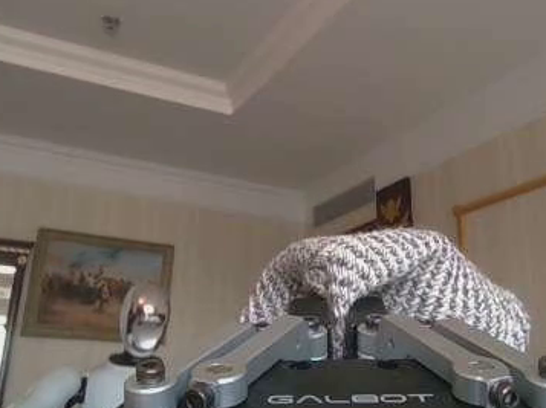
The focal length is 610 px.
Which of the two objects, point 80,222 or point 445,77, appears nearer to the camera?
point 445,77

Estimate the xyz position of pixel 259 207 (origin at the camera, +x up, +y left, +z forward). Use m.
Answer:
(-0.018, 0.092, 4.275)

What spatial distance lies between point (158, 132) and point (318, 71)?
1133mm

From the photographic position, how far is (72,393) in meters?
1.801

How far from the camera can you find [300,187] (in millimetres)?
4316

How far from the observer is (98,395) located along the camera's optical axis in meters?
1.771

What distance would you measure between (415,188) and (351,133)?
0.478 m

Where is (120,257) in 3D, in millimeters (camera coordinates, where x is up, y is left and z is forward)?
(-322, 926, 3736)

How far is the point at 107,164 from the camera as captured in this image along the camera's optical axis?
386.2 centimetres

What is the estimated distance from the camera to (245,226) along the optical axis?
4.186 m

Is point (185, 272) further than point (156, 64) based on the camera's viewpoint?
Yes

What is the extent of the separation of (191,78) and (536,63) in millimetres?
1668

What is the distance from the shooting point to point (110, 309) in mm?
3634

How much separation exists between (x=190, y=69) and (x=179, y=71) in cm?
5.5

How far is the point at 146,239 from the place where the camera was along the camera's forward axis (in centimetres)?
385.5

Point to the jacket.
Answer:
(387, 274)

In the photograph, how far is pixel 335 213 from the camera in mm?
4025
